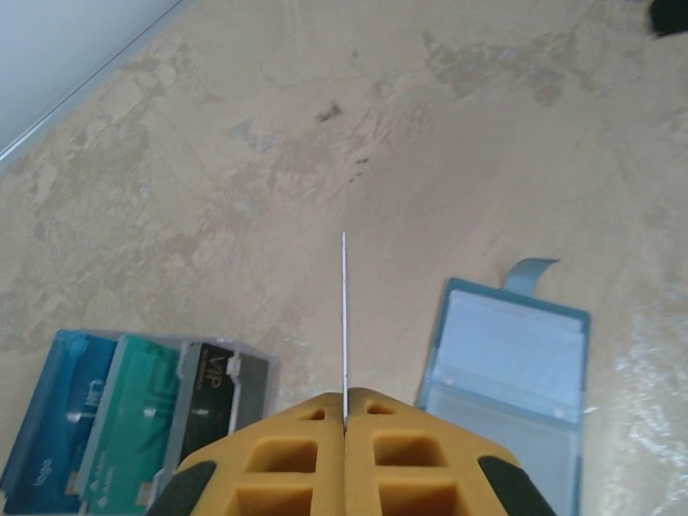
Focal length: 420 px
[request] How far off is point [380, 469] from whoever took this picture? Tell me briefly.
[reply] 60 millimetres or so.
[request] Report the depth value at point [601, 247]. Tell me briefly.
[reply] Looks like 337 millimetres.
[request] Quick one: point [148, 123] or point [544, 401], which is farther out from the camera? Tell me briefly.
[reply] My answer is point [148, 123].
